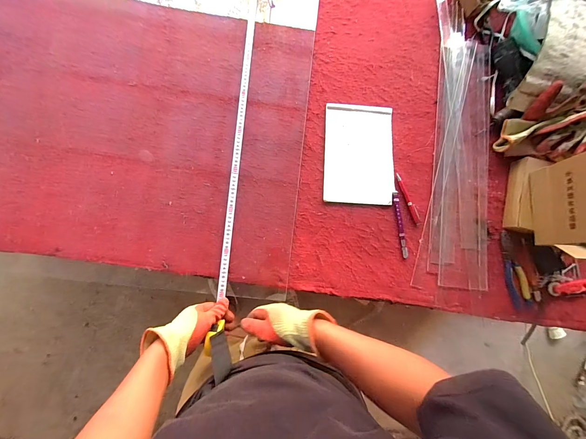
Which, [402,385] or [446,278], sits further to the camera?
[446,278]

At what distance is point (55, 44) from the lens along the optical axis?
0.659 metres

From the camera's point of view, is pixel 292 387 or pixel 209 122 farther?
pixel 209 122

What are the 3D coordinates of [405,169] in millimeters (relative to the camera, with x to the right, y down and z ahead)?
(297, -134, 700)

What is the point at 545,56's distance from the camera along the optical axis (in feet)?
2.069

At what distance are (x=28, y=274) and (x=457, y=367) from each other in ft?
7.795

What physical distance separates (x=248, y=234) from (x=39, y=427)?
5.270ft

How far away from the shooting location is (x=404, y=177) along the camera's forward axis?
694 mm

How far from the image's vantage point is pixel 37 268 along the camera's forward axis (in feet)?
4.412

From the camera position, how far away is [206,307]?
1.926 feet

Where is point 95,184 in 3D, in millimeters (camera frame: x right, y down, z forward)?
(-462, -82, 618)

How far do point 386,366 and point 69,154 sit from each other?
805 millimetres

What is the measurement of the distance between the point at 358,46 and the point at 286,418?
2.819ft

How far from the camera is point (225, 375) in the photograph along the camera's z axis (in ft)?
1.342

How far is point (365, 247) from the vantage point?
65.9 centimetres

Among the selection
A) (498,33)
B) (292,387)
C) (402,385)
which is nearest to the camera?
(292,387)

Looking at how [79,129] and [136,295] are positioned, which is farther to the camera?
[136,295]

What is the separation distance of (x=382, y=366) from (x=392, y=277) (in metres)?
0.280

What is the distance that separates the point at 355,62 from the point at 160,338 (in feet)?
2.655

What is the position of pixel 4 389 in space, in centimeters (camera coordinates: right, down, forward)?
(-138.4, 81.7, 126.8)

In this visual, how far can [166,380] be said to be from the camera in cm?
44.9

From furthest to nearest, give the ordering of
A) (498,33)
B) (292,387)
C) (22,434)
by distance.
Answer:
(22,434), (498,33), (292,387)

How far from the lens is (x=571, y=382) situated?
5.242 feet
